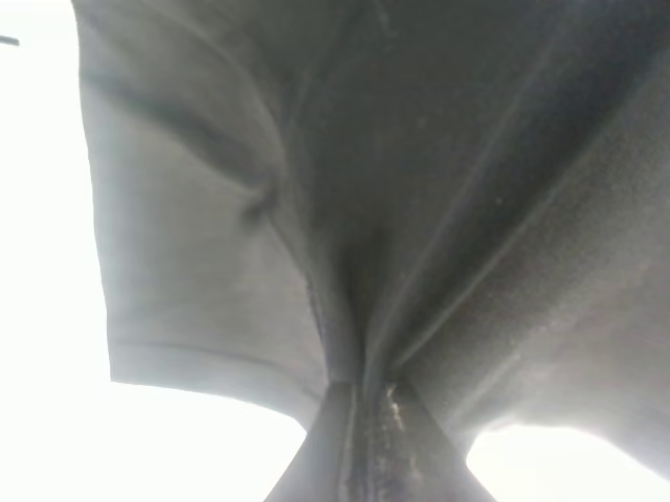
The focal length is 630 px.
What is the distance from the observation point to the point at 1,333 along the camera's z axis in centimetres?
32.5

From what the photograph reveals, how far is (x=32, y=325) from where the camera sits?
318 millimetres
